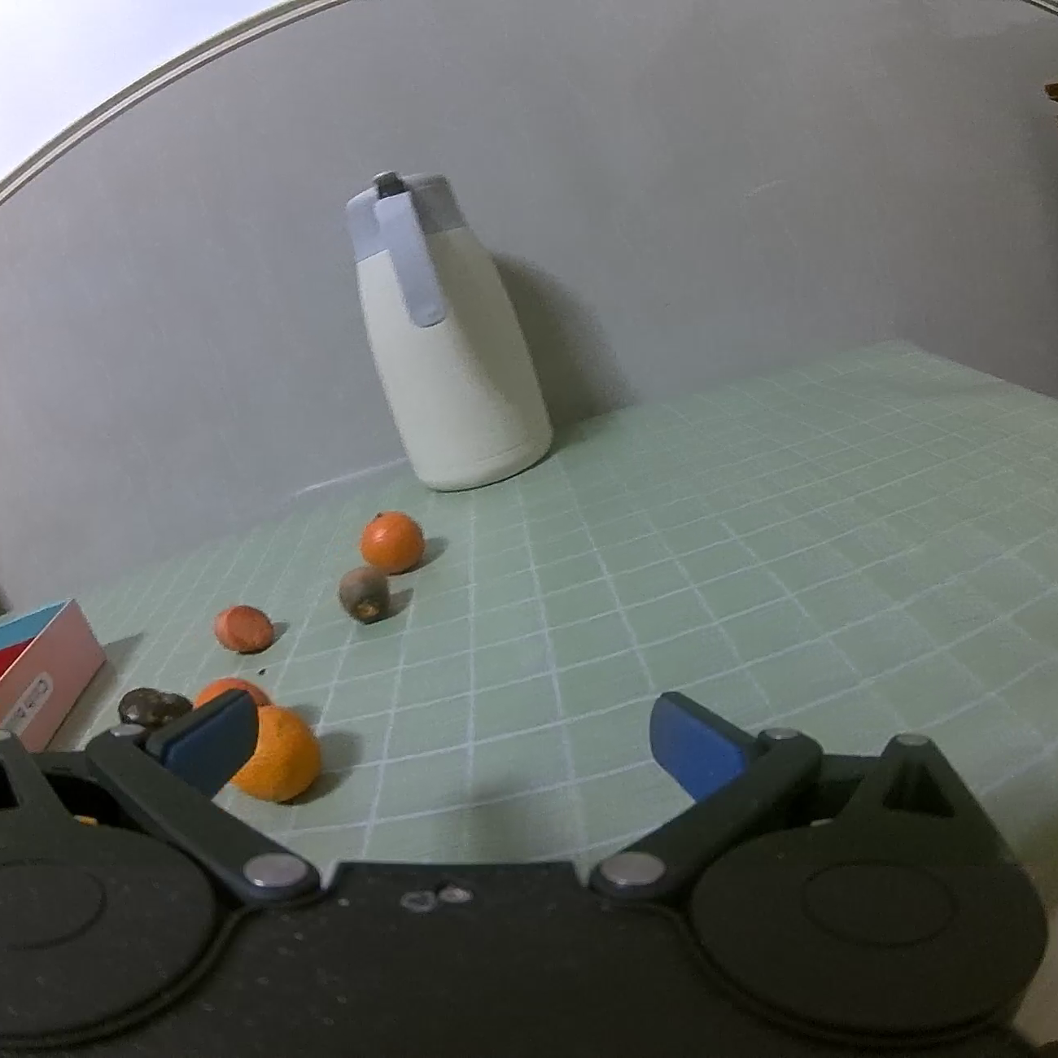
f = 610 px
the brownish round fruit at 363,593 / the reddish fruit at 244,629 distance (millimeters)	83
the brownish round fruit at 363,593 measured width (millimeters)	30
